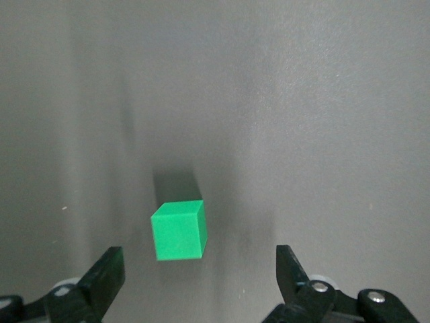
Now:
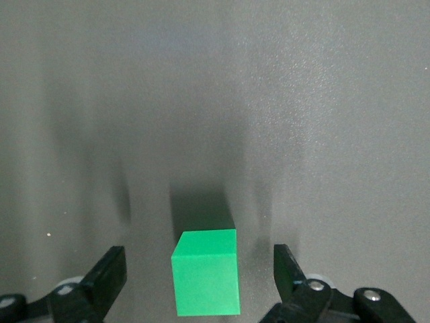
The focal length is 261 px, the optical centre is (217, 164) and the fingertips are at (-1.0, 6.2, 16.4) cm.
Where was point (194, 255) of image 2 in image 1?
[168, 215]
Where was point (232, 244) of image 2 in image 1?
[197, 208]
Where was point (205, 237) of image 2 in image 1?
[178, 205]
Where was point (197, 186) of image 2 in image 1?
[173, 168]
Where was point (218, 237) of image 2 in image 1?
[188, 205]
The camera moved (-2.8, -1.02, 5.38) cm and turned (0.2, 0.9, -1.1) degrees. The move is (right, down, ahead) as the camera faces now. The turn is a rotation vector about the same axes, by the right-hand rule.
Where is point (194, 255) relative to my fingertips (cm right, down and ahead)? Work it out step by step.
Match in image 1: (168, 215)
Lens distortion: small
Without the rotation = (168, 215) rotated by (-0.2, -0.9, 1.1) degrees = (163, 215)
Parallax in y = 215 − 255 = -40 px
Pixels from centre = 215 − 164 = 51 px
Depth = (focal length × move down − pixels from centre × move ahead) / parallax = (261 × (-1.02) − 51 × 5.38) / (-40) = (-266.22 − 274.38) / (-40) = -540.6 / (-40) = 13.5 cm
Right of the camera = (x − centre x) × depth / focal length = (194 − 217) × 13.5 / 261 = -1.2 cm
Down from the camera = (y − centre y) × depth / focal length = (255 − 164) × 13.5 / 261 = 4.7 cm
From the fingertips = (right, down, depth) − fingertips = (-1.2, 4.7, 13.5) − (-1.0, 6.2, 16.4) = (-0.2, -1.5, -2.9) cm
Is that point where the fingertips would close? maybe
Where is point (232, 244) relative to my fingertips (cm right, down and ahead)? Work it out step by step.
Match in image 1: (197, 208)
Lens distortion: small
Without the rotation = (197, 208) rotated by (-0.2, -0.9, 1.1) degrees = (192, 209)
Parallax in x = 192 − 232 = -40 px
Pixels from centre = 192 − 217 = -25 px
Depth = (focal length × move right − pixels from centre × move ahead) / parallax = (261 × (-2.8) − (-25) × 5.38) / (-40) = (-730.8 − (-134.5)) / (-40) = -596.3 / (-40) = 14.9 cm
Right of the camera = (x − centre x) × depth / focal length = (232 − 217) × 14.9 / 261 = 0.9 cm
Down from the camera = (y − centre y) × depth / focal length = (244 − 164) × 14.9 / 261 = 4.6 cm
From the fingertips = (right, down, depth) − fingertips = (0.9, 4.6, 14.9) − (-1.0, 6.2, 16.4) = (1.9, -1.6, -1.5) cm
Is that point where the fingertips would close? maybe
